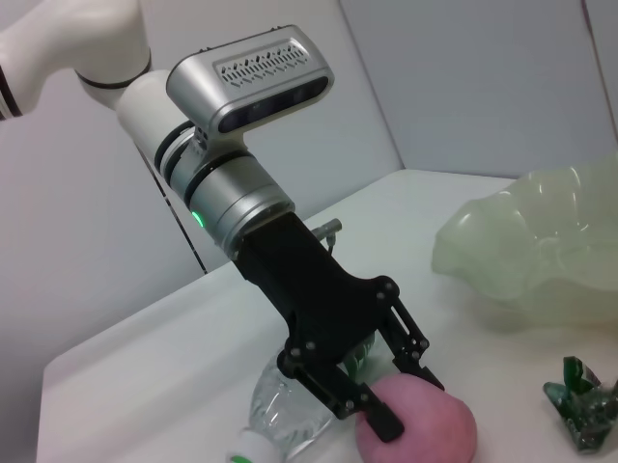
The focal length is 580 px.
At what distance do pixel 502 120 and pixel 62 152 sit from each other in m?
0.563

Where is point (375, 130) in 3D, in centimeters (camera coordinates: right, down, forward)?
(9.5, -16.2, 92.4)

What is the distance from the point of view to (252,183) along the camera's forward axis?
36.3cm

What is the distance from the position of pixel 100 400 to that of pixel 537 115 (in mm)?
549

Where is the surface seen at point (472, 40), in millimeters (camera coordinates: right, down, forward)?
(176, -215, 660)

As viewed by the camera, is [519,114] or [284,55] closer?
[284,55]

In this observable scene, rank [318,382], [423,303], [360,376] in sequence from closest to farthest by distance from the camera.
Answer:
[318,382] < [360,376] < [423,303]

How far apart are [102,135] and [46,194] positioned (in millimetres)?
107

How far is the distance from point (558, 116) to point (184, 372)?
0.462 meters

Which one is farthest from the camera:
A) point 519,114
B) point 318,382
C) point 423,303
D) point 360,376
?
point 519,114

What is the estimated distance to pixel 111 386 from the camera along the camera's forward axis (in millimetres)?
632

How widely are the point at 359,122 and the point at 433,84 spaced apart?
6.82 inches

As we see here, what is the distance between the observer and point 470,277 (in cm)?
45.2

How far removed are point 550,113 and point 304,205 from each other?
0.415 metres

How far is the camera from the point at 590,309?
0.378 meters

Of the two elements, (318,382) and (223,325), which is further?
(223,325)

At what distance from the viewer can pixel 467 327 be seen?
18.31 inches

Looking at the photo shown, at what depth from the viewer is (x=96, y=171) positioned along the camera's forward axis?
0.807 m

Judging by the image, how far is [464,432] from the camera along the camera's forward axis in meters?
0.322

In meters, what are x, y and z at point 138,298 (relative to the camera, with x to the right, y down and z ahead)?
(-0.258, 0.096, 0.859)

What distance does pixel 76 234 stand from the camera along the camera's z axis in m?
0.807

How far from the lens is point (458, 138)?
30.54 inches

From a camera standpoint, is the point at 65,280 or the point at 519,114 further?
the point at 65,280
